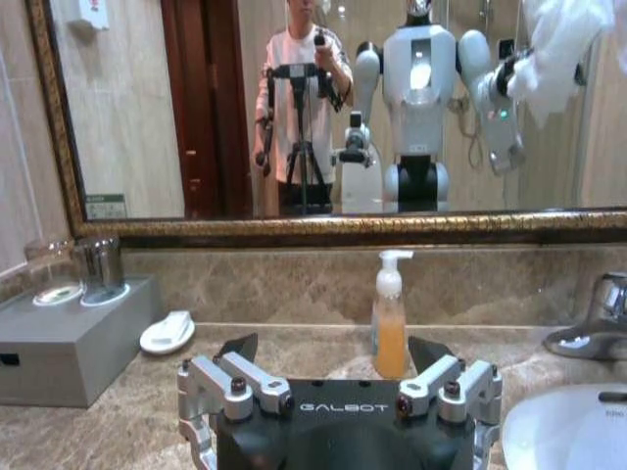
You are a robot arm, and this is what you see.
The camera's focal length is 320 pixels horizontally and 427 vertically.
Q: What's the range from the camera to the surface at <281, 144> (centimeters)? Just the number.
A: 166.7
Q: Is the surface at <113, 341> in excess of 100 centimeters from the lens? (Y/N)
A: N
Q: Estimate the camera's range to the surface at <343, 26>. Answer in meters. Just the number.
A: 2.681
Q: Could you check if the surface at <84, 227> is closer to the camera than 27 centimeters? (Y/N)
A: N
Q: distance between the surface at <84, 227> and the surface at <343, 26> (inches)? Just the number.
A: 99.3
